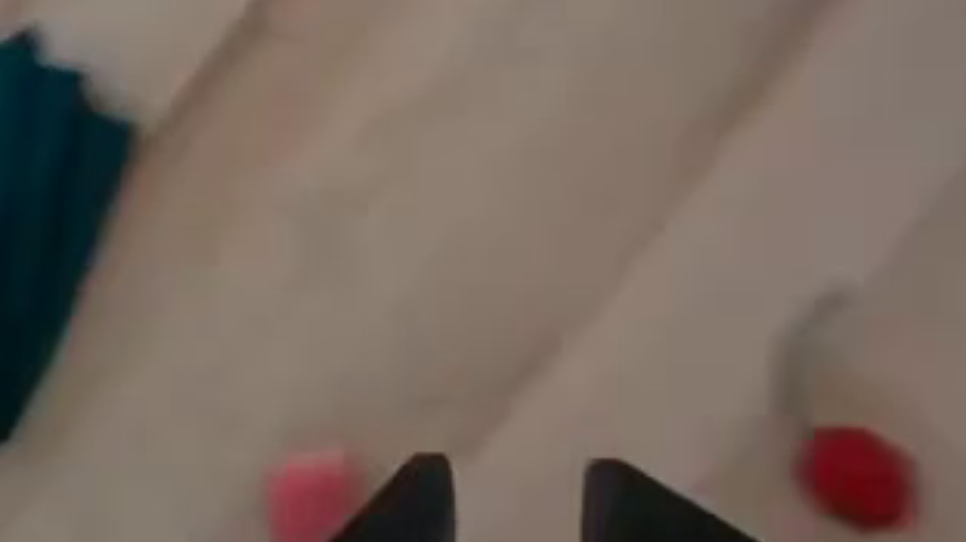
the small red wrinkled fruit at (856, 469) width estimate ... 2.5 cm
